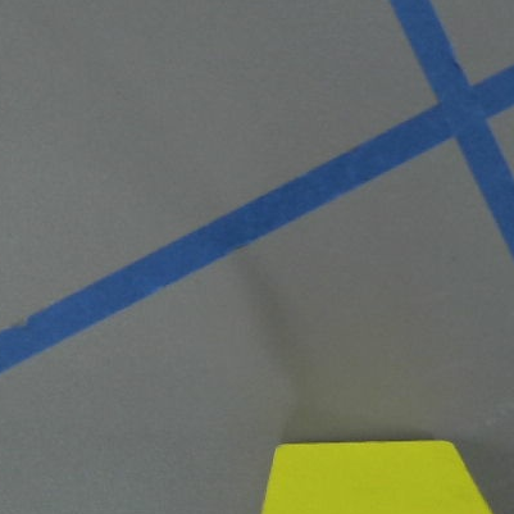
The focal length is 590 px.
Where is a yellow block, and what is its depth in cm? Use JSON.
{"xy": [339, 496], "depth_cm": 13.6}
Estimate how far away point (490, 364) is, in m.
0.173
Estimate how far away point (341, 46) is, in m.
0.163
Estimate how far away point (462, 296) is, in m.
0.171
